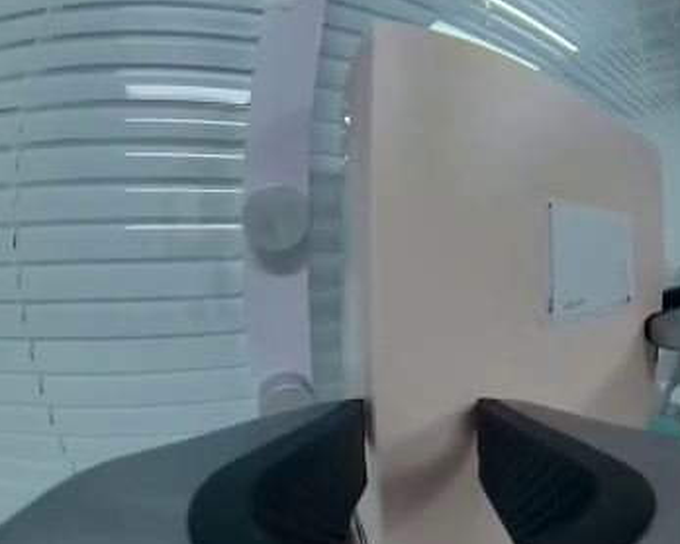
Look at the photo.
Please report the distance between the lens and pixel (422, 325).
3.8 inches.
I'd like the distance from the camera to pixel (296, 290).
6.2 inches.
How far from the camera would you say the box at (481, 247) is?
3.7 inches.
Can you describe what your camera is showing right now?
My two dark gripper fingers are by a large pale tan, box-like object with a white label on it, in front of white blinds and a light-coloured strip with round knobs.
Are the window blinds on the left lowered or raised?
Lowered
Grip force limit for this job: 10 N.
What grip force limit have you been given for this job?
10 N
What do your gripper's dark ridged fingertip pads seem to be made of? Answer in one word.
Rubber
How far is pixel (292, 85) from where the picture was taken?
5.6 inches.
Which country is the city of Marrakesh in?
Marrakesh is in Morocco.
